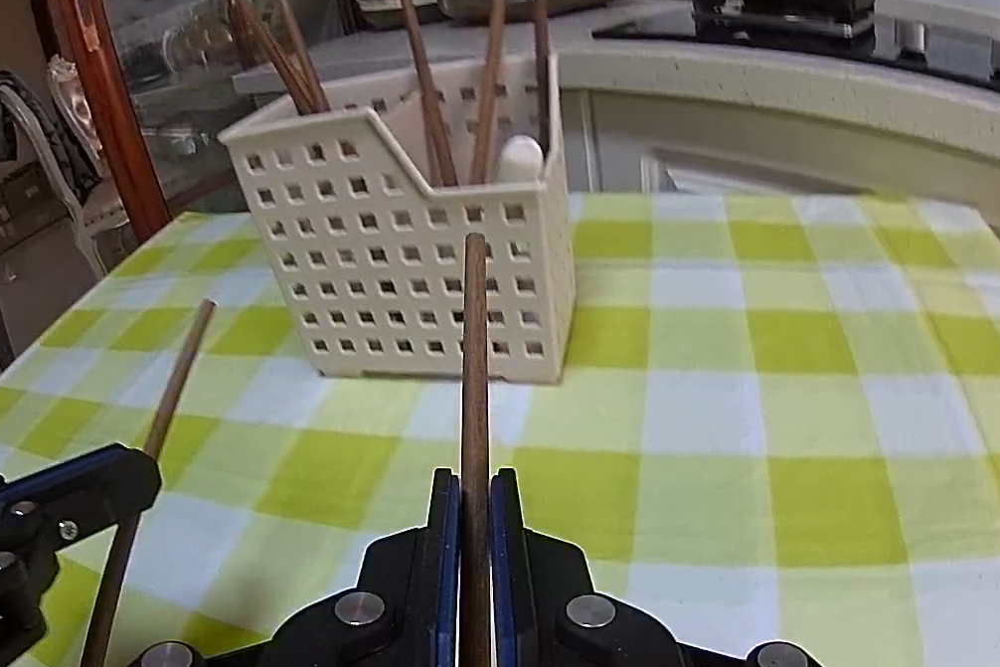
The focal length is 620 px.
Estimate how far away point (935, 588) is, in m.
0.17
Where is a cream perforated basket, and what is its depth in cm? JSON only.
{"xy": [361, 238], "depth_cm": 27.6}
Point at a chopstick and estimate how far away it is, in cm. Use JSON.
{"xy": [96, 646], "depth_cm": 14.5}
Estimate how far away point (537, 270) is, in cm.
26.5
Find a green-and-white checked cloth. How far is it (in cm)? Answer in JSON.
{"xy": [819, 421], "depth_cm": 25.0}
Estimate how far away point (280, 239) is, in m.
0.29
